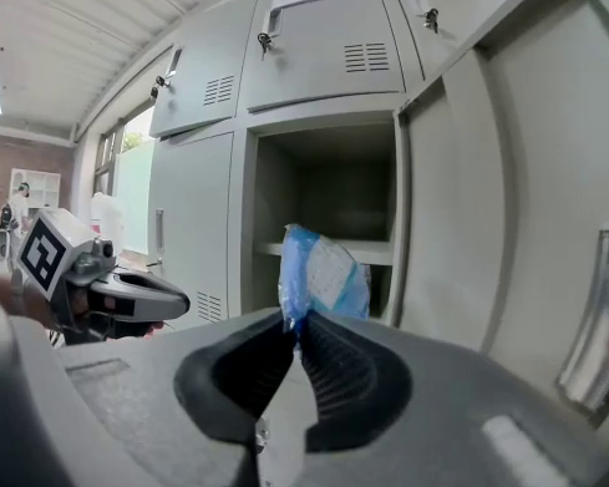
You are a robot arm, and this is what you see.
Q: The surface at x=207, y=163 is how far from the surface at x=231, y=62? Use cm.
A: 23.5cm
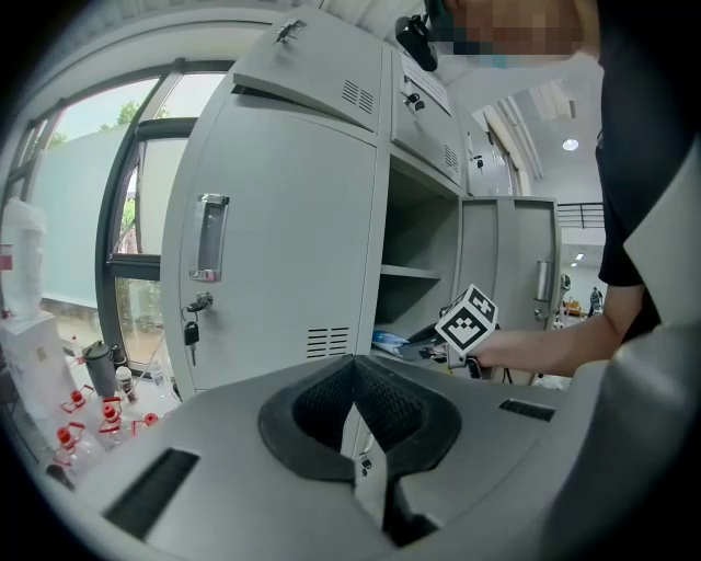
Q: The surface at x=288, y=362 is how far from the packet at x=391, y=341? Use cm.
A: 22.5cm
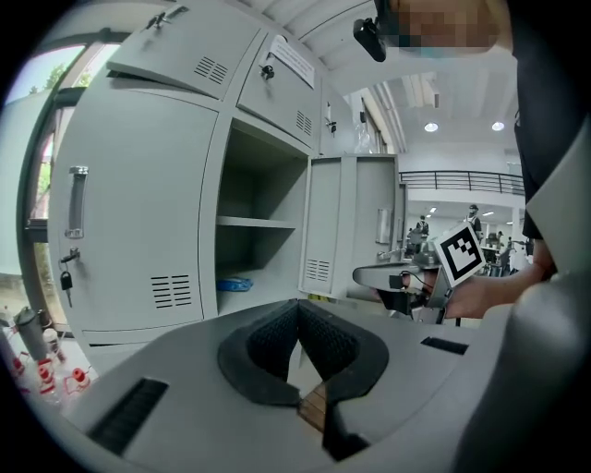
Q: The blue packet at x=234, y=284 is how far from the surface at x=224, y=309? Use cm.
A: 9.6cm
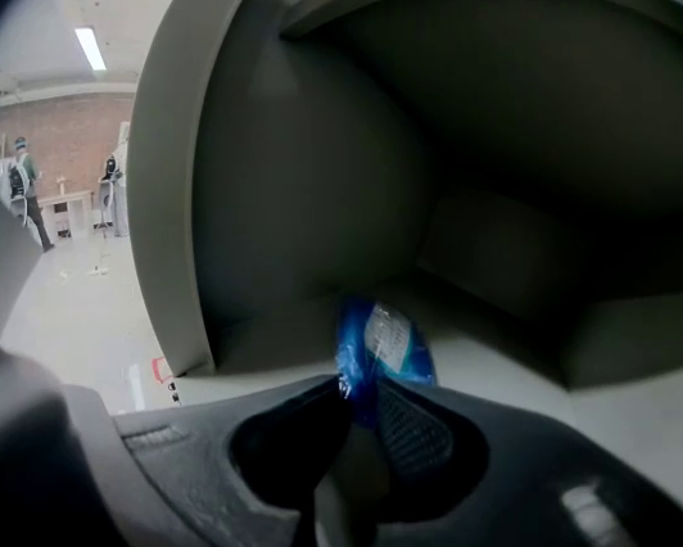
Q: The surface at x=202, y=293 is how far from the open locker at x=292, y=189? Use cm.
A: 8.9cm
